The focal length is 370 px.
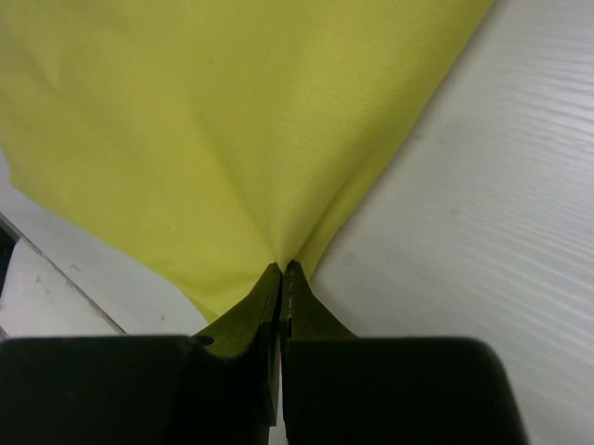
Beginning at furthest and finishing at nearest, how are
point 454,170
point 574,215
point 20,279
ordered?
point 20,279
point 454,170
point 574,215

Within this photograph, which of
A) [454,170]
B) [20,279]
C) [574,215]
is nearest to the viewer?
[574,215]

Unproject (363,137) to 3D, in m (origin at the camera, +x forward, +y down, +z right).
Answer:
(0.150, -0.036, 0.026)

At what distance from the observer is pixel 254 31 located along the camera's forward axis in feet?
0.576

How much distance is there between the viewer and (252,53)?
177 mm

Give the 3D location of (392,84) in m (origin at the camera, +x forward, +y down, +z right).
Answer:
(0.144, -0.055, 0.037)

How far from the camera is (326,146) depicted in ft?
0.501

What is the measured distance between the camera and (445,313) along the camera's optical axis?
14.5cm

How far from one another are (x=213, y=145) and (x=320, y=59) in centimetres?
7.5

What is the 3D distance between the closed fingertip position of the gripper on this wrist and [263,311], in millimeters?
54

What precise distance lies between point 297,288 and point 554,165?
10.1 cm

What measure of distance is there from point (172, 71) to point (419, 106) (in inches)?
5.64

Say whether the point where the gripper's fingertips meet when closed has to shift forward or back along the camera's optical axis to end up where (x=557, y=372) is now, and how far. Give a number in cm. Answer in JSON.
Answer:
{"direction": "back", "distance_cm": 2.3}

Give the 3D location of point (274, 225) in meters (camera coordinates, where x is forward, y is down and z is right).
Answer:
(0.162, 0.000, -0.011)

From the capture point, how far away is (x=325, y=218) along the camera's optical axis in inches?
6.44

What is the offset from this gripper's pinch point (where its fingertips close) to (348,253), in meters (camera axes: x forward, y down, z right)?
(0.018, -0.006, 0.028)

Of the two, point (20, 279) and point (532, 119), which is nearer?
point (532, 119)

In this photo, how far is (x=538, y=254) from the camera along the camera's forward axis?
0.130m

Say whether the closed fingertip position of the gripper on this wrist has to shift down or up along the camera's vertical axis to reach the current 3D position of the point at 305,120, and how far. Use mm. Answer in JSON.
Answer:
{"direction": "up", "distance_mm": 64}

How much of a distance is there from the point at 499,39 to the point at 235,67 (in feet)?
0.389

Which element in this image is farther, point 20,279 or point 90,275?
point 20,279

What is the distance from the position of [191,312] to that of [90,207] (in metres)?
0.118

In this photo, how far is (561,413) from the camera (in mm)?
125

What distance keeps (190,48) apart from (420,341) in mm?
210

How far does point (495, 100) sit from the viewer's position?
13.9 cm

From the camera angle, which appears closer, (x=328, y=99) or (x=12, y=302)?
(x=328, y=99)

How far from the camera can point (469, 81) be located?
143mm
